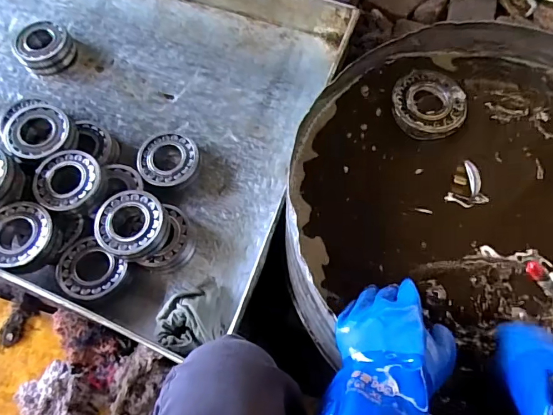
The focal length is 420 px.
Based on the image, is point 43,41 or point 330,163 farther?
point 43,41

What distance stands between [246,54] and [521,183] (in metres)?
0.571

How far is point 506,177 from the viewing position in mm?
598

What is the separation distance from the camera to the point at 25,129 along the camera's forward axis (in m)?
0.723

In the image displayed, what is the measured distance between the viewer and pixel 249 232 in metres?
0.742

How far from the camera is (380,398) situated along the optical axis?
0.352 m

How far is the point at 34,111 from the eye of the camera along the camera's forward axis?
2.407 feet

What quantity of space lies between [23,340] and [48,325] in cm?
4.7

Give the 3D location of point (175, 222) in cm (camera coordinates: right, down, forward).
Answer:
(-17.0, 2.6, 70.2)

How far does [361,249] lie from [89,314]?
399mm

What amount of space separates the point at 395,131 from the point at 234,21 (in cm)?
46.8

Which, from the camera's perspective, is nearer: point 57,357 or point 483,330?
point 483,330

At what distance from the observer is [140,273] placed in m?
0.731

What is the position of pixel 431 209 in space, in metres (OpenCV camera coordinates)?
(0.215, 0.003, 0.577)

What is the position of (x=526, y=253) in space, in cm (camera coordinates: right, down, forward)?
(32.8, 6.1, 54.7)

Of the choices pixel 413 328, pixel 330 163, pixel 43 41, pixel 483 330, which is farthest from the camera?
pixel 43 41

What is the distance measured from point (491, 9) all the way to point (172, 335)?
1.044 metres

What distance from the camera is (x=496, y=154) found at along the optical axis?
1.991 feet

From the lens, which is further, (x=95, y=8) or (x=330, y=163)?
(x=95, y=8)

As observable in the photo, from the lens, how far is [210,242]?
0.741 m

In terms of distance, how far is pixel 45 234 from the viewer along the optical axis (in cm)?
66.0

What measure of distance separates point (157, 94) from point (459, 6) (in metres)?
0.758

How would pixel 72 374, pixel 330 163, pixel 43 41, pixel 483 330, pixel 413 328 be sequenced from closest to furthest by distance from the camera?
pixel 413 328
pixel 483 330
pixel 330 163
pixel 72 374
pixel 43 41
